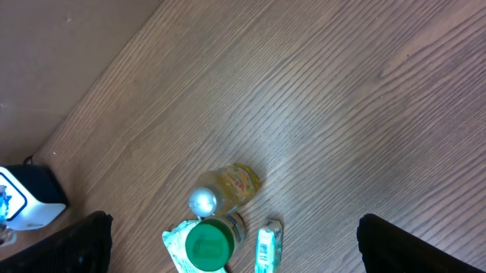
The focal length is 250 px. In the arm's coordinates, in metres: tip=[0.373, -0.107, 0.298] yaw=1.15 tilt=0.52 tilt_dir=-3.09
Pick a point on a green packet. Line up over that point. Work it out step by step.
Green packet: pixel (270, 235)
Going straight down, the gripper lands at: (290, 164)
Offset right in the image ~ -0.024 m
Offset up in the image ~ -0.096 m
Image right, in the arm's axes = (cos(yaw), sin(yaw)) = (cos(1.15), sin(1.15)) = (0.408, 0.913)
Image up, in the arm's axes = (-sin(yaw), cos(yaw)) = (-0.913, 0.408)
Move = offset right * image right + offset up * image up = -0.024 * (0.408, 0.913) + (-0.096) * (-0.913, 0.408) = (0.078, -0.061) m
Goal = tip + move = (0.373, -0.107) + (0.078, -0.061) = (0.451, -0.168) m
Distance to move = sqrt(0.078**2 + (-0.061)**2) = 0.099 m
Lined up before moving (within 0.02 m)? 0.099 >= 0.02, so no
